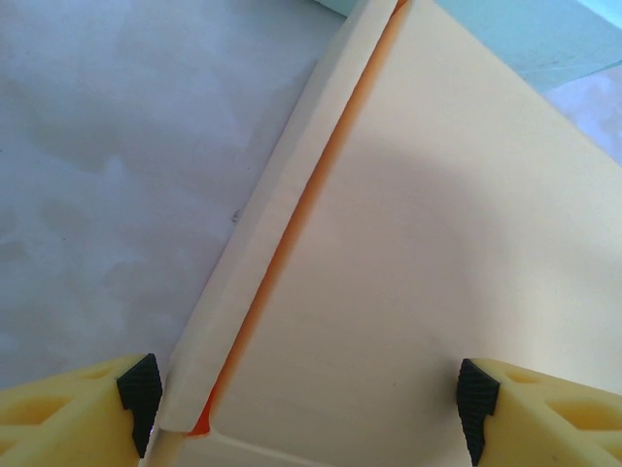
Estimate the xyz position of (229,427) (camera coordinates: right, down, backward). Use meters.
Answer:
(-0.015, 0.038, -0.075)

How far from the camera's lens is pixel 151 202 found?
0.10 meters

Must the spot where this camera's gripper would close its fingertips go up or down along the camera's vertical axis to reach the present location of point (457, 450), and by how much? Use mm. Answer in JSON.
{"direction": "down", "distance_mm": 20}

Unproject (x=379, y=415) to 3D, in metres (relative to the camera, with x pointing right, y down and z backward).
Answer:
(0.017, 0.041, -0.086)

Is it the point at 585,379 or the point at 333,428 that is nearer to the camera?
the point at 333,428

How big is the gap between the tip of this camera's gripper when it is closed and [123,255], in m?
0.06

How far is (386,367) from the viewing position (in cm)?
8.6

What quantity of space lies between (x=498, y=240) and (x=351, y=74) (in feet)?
0.17

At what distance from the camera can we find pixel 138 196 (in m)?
0.10

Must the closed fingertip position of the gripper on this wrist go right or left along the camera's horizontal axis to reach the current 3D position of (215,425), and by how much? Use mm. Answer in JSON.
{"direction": "left", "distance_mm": 18}

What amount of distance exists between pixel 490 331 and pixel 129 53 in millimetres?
118

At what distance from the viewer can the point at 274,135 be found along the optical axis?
0.376 ft

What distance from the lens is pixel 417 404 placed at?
8.9 cm

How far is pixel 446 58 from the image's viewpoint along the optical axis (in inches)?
3.34

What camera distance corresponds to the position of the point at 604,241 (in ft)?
0.35

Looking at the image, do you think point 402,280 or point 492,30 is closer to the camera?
point 402,280

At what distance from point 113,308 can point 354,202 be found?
0.07 m

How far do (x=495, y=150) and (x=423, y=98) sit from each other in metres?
0.02

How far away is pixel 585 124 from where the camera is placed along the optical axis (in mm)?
161

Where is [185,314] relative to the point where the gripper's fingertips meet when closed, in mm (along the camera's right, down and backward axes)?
(-35, -12, -14)

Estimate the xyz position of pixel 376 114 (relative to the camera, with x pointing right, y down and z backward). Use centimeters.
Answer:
(1.5, -2.6, -8.0)

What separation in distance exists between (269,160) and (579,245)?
0.09m

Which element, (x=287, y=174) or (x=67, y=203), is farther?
(x=67, y=203)

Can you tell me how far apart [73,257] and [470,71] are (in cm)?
10.8

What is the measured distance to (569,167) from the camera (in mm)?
99
